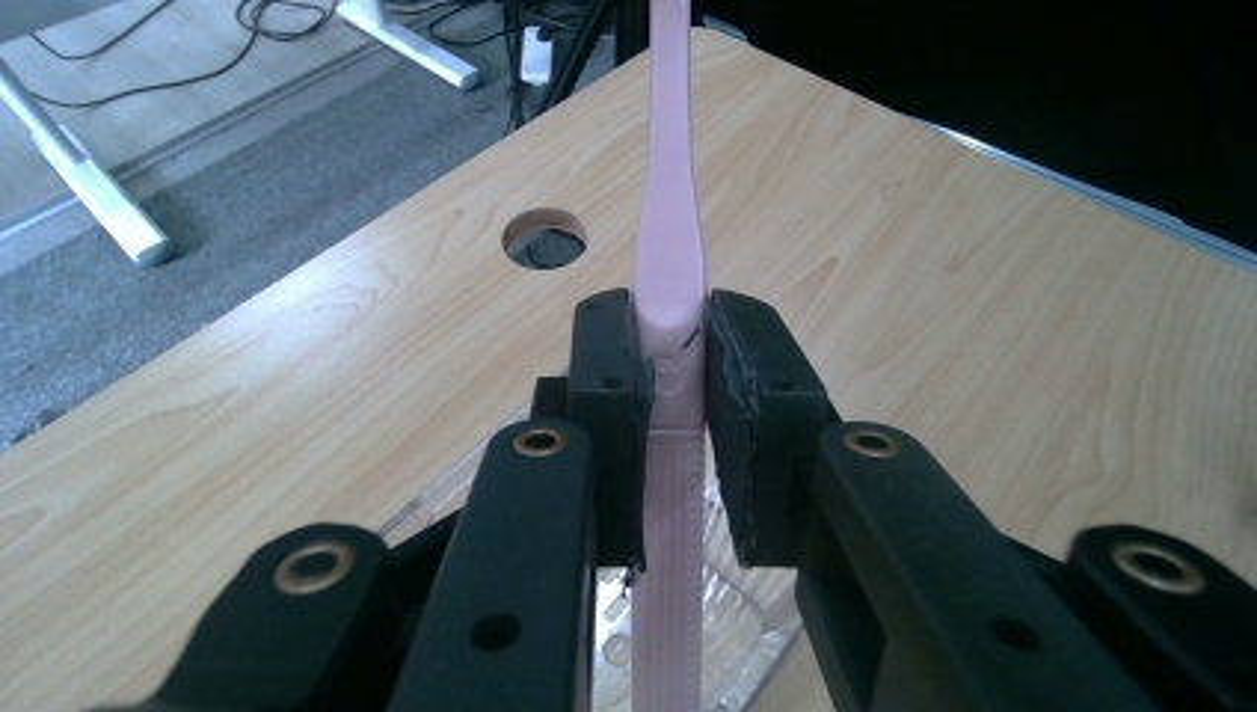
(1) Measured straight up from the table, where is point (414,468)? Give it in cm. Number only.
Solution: 0.0
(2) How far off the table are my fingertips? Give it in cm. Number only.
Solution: 17.2
